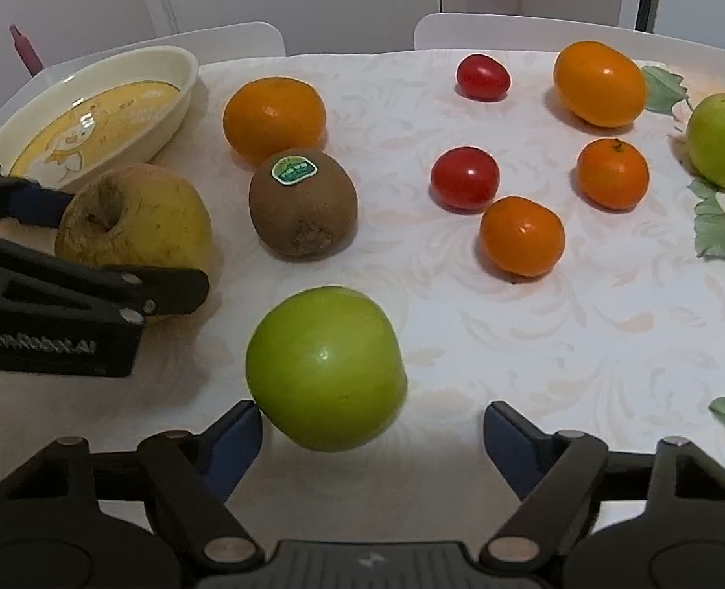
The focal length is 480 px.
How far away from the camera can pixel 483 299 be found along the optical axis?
19.8 centimetres

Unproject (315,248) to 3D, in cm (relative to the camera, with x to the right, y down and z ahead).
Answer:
(-2.0, -2.0, 20.9)

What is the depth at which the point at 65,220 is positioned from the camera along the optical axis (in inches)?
6.91

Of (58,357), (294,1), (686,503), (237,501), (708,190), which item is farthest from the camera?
(294,1)

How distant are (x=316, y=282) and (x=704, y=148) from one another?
0.226m

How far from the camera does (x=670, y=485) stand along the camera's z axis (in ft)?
0.215

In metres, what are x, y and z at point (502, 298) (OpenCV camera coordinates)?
(0.058, 0.002, 0.197)

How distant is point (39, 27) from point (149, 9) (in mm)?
426

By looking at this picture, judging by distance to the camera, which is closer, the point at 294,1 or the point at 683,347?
the point at 683,347

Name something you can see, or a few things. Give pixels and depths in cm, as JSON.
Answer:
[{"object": "flowered tablecloth", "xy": [589, 350], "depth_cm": 17.7}]

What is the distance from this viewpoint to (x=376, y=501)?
0.154 m

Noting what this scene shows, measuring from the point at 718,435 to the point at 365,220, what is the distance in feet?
0.613

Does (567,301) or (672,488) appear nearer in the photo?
(672,488)

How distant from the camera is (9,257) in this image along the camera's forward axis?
11.5cm

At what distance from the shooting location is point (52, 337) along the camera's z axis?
0.340 feet

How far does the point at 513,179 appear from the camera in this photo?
241 millimetres

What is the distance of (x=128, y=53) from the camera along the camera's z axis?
345mm

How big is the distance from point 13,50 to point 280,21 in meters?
0.699
